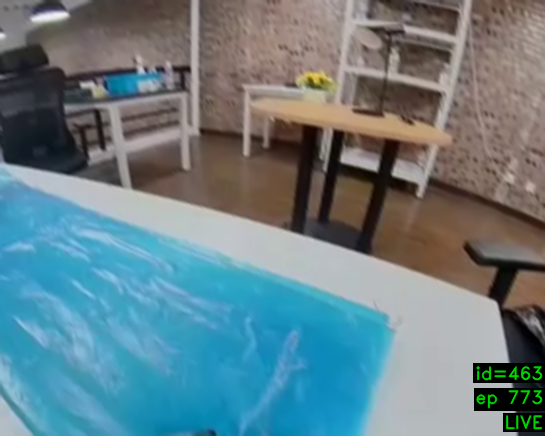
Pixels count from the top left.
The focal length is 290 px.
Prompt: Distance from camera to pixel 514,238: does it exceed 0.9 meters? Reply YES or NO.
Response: YES.

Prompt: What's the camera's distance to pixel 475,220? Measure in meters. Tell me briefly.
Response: Maybe 2.44 meters.

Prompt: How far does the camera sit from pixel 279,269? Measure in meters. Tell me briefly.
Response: 0.20 meters from the camera.

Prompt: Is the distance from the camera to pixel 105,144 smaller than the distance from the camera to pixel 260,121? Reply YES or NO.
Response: YES.

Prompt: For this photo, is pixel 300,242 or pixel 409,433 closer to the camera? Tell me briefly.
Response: Pixel 409,433, by the look of it.

